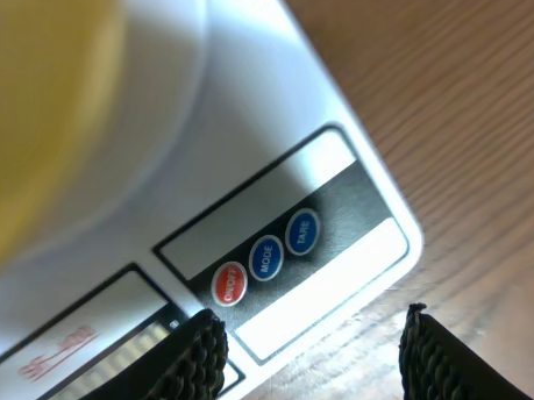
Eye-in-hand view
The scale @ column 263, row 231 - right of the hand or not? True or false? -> False.
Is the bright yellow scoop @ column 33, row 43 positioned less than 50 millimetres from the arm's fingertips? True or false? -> False.
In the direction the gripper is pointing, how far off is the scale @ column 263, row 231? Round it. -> About 3 centimetres, forward only.
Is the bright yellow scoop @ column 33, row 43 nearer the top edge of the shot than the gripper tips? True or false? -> True.
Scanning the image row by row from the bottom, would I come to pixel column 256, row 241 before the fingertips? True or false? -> False.
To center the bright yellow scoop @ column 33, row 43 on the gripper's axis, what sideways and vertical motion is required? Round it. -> Move 7 centimetres to the left and 7 centimetres up.
